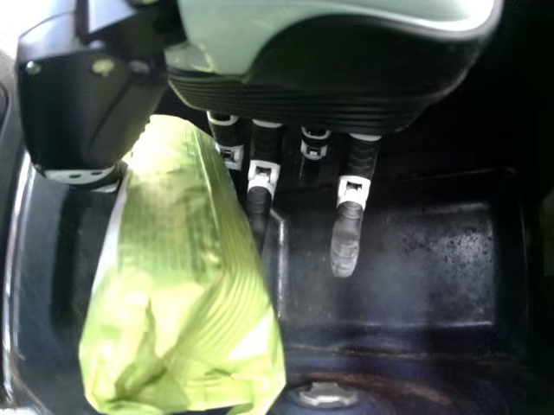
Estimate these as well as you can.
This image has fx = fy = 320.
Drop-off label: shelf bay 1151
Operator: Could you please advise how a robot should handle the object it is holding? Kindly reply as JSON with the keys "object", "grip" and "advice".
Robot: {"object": "yellow-green packet", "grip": "gentle but secure", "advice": "Avoid squeezing hard, as the thin wrapping could crumple or tear, and set it down slowly."}
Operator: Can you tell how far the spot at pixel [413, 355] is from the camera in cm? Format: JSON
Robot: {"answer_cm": 27.3}
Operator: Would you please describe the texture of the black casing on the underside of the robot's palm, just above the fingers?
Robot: It has a series of fine parallel ridges running across it.
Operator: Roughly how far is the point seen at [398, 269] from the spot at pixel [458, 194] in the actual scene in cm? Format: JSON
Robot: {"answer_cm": 10.2}
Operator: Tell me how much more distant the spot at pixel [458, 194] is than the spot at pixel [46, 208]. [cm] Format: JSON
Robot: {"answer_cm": 11.9}
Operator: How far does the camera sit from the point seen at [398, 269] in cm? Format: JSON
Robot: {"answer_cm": 32.3}
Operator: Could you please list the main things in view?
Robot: Robotic hand, shiny packet, dark tray-like surface
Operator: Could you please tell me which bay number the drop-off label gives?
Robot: The label gives shelf bay 1151.
